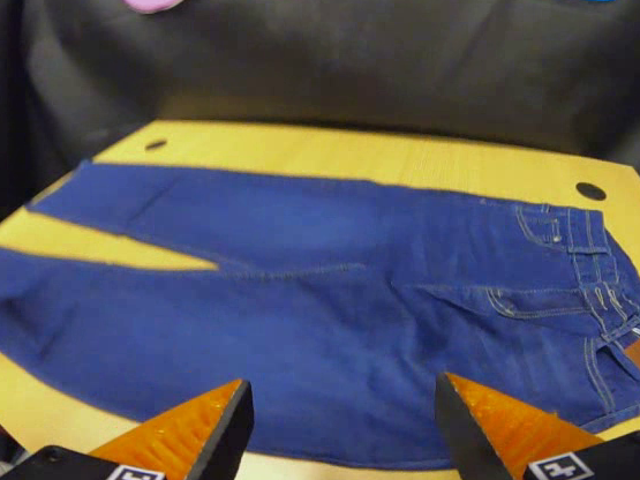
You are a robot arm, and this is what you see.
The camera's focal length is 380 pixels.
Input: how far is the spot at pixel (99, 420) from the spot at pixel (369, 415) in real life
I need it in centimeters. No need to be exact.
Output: 24
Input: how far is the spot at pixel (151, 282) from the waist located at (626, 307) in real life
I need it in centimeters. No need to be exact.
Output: 53
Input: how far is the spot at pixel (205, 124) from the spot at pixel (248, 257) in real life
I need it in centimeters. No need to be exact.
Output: 58
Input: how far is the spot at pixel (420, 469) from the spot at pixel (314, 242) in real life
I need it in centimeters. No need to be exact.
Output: 30
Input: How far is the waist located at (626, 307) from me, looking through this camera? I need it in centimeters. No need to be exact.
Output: 29
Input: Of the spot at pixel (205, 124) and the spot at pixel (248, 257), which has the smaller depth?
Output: spot at pixel (248, 257)
